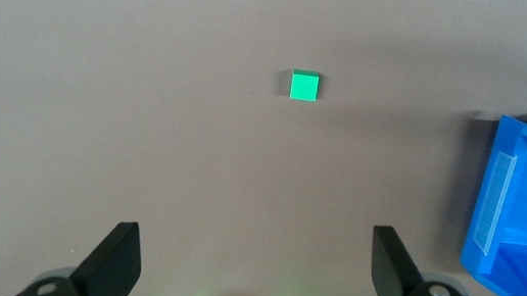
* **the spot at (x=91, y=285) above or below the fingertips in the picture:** below
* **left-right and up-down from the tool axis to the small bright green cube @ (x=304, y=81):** right 4.1 cm / up 5.7 cm
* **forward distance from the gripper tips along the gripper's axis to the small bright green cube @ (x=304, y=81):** 38.0 cm
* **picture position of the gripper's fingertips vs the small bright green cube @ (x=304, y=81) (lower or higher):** lower
